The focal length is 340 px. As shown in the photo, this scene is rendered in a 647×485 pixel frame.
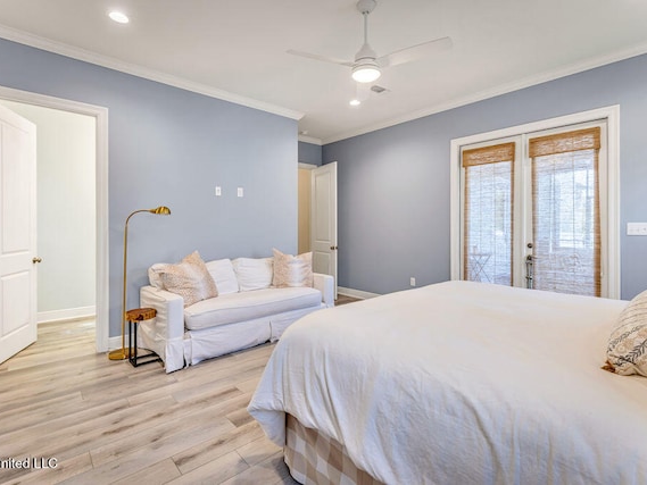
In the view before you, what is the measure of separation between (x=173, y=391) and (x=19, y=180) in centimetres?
245

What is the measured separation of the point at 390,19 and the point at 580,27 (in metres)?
1.52

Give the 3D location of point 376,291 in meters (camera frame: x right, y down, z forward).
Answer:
(0.84, 0.77, 5.33)

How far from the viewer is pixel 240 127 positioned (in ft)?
13.5

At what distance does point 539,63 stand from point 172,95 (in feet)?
12.2

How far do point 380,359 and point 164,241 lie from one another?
301 cm

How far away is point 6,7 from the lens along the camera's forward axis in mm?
2376

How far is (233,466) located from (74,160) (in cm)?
458

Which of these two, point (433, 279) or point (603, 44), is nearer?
point (603, 44)

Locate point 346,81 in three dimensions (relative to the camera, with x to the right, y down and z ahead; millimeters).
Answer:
(244, -1751, 3660)

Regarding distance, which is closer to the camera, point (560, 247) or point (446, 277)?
point (560, 247)

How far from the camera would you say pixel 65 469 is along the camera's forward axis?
64.0 inches

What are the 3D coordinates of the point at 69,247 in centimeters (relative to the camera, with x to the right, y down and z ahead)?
(-339, 6, 446)

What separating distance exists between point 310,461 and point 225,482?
1.44ft

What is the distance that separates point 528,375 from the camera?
3.27 ft

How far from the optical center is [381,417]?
3.71ft

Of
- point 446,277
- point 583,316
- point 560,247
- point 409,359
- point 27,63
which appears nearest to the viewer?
point 409,359

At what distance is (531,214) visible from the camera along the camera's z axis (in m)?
3.71

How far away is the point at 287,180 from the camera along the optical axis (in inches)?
181

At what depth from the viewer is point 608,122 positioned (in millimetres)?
3198

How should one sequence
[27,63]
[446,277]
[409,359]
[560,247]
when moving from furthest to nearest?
[446,277] > [560,247] > [27,63] > [409,359]

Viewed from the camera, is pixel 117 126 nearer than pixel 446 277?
Yes

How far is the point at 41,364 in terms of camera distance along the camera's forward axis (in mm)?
2860
